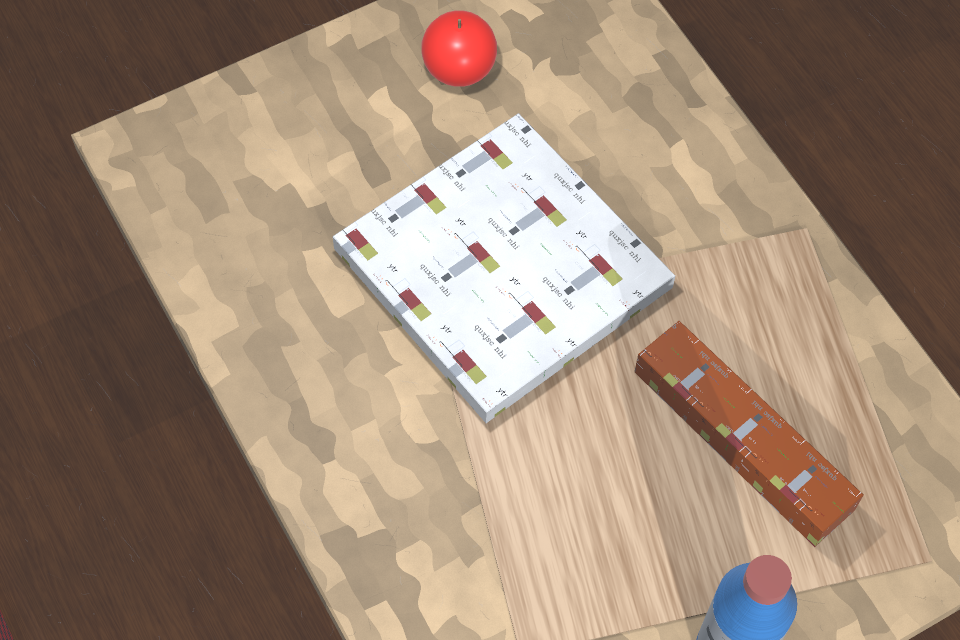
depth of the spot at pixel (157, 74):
2.33 m
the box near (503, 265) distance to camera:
1.40 m
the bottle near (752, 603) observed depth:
1.14 m
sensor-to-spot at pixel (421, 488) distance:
1.33 m
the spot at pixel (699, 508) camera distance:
1.33 m
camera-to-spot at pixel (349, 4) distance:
2.39 m
